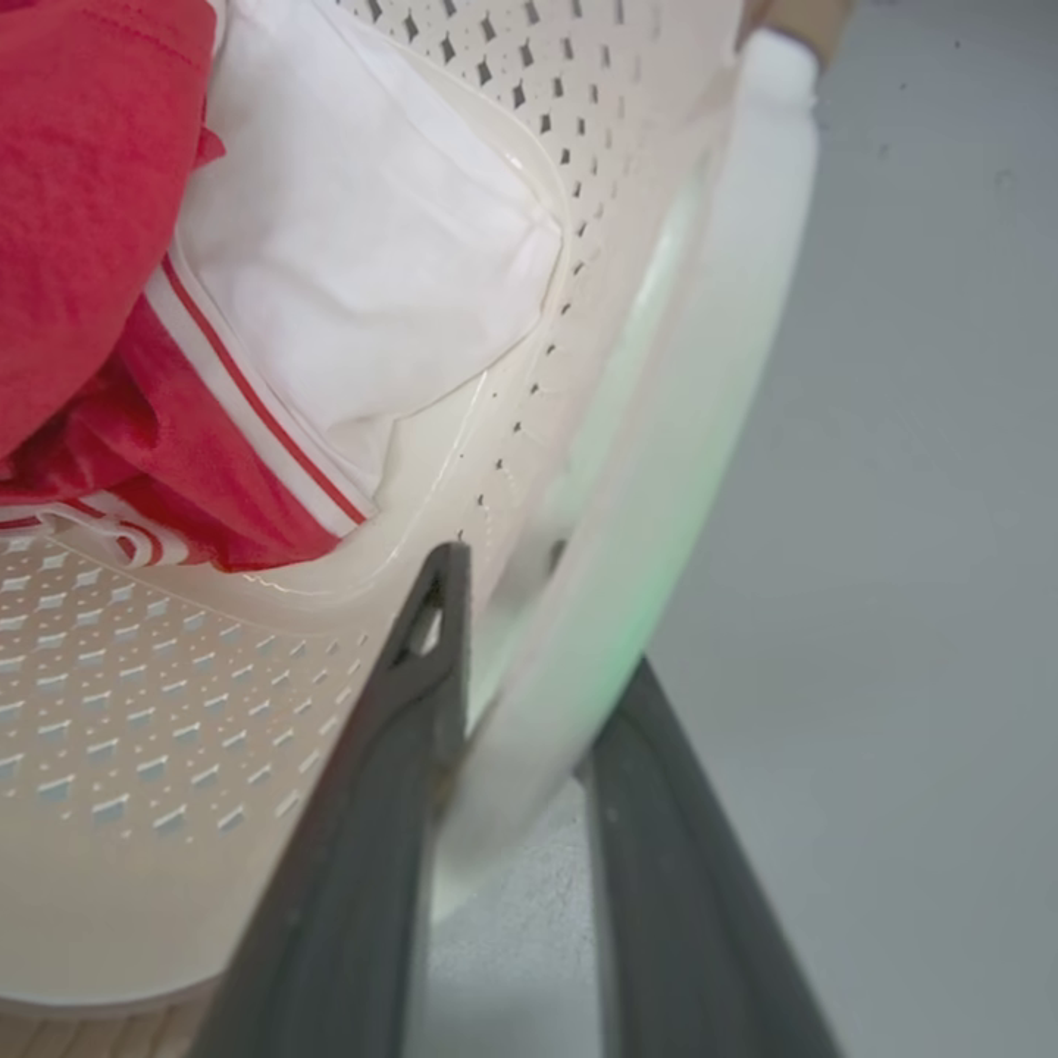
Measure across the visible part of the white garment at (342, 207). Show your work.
Actual size ≈ 10.2 cm
Edge pixels: (222, 322), (450, 106)
Size in pixels = √((450 - 222)² + (322 - 106)²) = 314 px
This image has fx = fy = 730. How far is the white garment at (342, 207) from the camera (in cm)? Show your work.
Depth = focal length · actual size / size in pixels = 730 · 10.2 / 314 = 23.7 cm
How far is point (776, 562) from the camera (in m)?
0.26
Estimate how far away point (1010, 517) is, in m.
0.25
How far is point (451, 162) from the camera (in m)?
0.23
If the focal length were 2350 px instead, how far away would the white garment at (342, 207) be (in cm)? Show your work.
Depth = focal length · actual size / size in pixels = 2350 · 10.2 / 314 = 76.3 cm
